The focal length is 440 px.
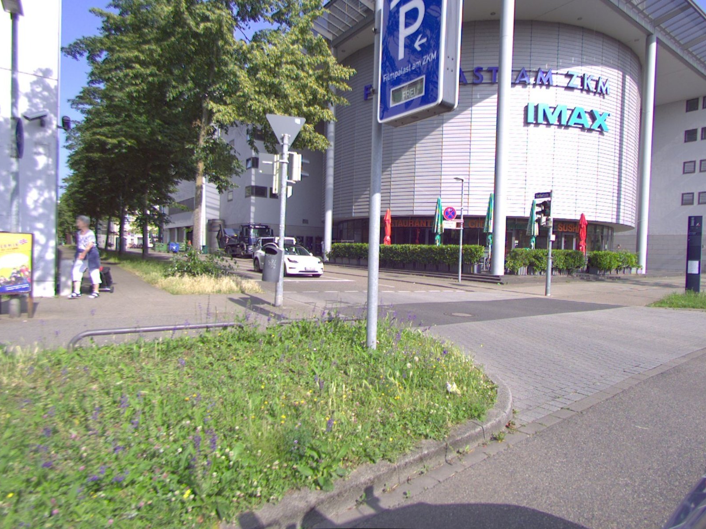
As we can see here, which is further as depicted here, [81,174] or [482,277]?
[81,174]

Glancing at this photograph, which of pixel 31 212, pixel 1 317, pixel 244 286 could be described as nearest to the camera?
pixel 1 317

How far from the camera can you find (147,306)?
8630 millimetres

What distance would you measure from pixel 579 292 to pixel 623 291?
2.06 metres

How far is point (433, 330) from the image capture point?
779cm

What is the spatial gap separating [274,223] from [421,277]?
29.2 metres

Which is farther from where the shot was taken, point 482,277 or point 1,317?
point 482,277

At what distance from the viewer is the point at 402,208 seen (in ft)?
102

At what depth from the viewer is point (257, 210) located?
47186 millimetres

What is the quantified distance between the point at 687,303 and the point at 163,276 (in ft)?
49.9

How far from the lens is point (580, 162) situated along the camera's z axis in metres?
29.1

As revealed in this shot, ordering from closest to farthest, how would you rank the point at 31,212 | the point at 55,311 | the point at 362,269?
the point at 55,311 < the point at 31,212 < the point at 362,269

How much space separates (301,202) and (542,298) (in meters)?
38.8

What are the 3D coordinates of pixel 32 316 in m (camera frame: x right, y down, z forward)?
(-4.93, 0.76, 6.89)

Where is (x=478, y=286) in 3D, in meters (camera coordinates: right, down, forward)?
(5.12, 0.87, 17.69)

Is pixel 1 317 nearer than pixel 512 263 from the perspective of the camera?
Yes

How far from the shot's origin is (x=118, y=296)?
976cm

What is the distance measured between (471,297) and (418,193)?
1778cm

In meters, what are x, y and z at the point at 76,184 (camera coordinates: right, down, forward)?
(-25.20, -7.04, 40.61)

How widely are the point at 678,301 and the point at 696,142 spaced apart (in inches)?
1467

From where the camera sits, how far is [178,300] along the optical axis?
9490 millimetres

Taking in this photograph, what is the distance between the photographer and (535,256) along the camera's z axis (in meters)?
22.0

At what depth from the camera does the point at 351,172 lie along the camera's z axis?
113 ft
